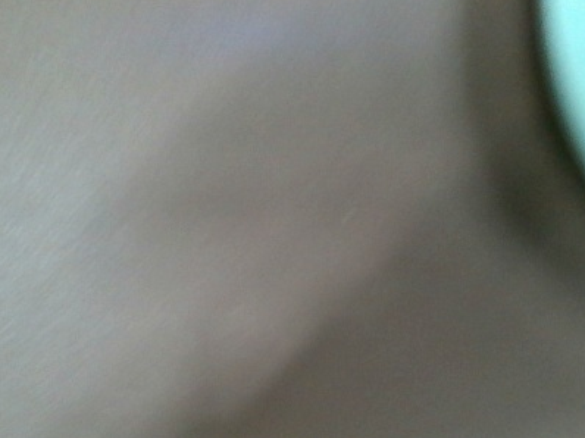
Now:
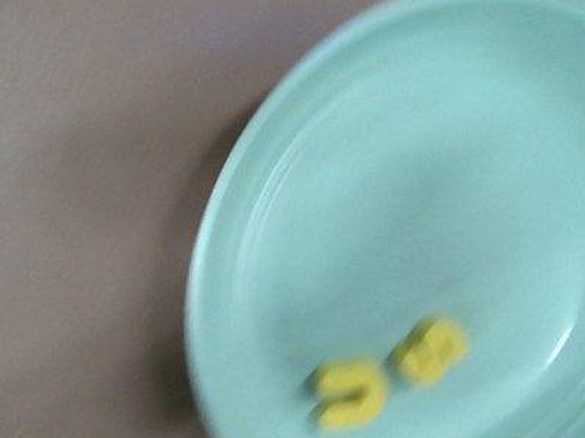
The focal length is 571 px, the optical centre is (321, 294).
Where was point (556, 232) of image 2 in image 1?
out of view
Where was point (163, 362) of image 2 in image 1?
[480, 119]
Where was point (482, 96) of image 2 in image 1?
out of view
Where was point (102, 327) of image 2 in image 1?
[413, 83]
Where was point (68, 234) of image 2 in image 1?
out of view
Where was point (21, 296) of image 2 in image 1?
[330, 56]
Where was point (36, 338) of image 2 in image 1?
[349, 105]
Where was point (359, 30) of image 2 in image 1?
out of view
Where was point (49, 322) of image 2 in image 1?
[360, 84]
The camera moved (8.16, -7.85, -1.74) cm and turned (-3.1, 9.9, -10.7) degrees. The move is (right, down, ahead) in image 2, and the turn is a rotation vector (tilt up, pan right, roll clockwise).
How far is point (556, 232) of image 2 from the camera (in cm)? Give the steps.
Same point in image 1: out of view, so can't triangulate
Depth ≈ 21.7 cm
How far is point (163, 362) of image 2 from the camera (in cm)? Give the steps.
Same point in image 1: (480, 119)
Lens distortion: small
With the camera's turn undone = (480, 119) rotated by (3.1, -9.9, 10.7) degrees = (411, 115)
Disparity in x = 411 − 163 = 248 px
Pixels from centre = 411 − 321 = 90 px
Depth = (focal length × move right − pixels from centre × move ahead) ÷ disparity = (571 × 8.16 − 90 × (-1.74)) ÷ 248 = (4659.36 − (-156.6)) ÷ 248 = 4815.96 ÷ 248 = 19.4 cm
